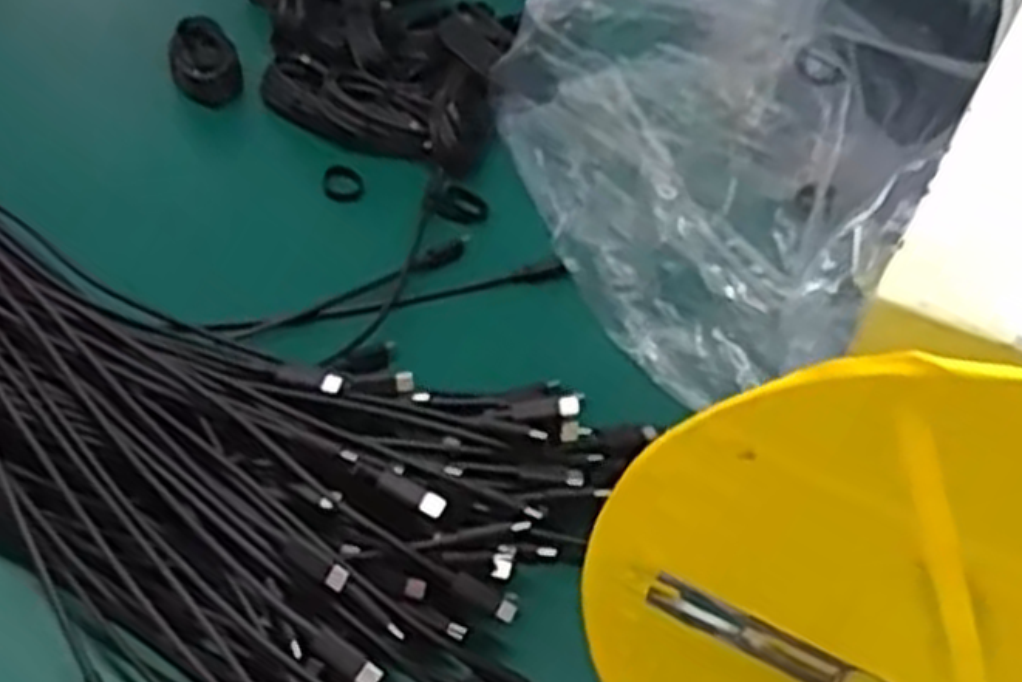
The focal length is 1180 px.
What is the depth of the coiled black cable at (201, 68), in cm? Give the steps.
Edge pixels: (205, 15), (206, 108)
Physical size ≈ 5.8 cm
Apparent size = √((206 - 205)² + (108 - 15)²) = 93 px
Distance from the camera = focal length · physical size / apparent size = 1180 · 5.8 / 93 = 73.6 cm
